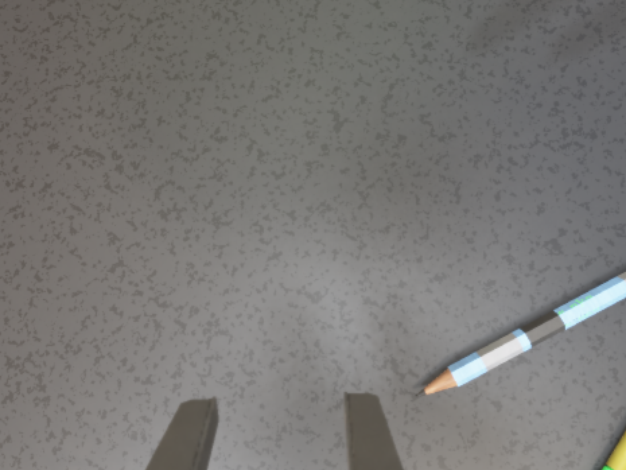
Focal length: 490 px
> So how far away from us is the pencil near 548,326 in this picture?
21.8 cm
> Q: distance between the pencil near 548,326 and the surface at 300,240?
12.2 cm
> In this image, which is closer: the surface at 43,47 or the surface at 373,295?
the surface at 373,295
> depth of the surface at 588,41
24.5 cm
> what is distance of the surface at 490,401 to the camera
22.5 cm
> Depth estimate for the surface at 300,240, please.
25.1 cm
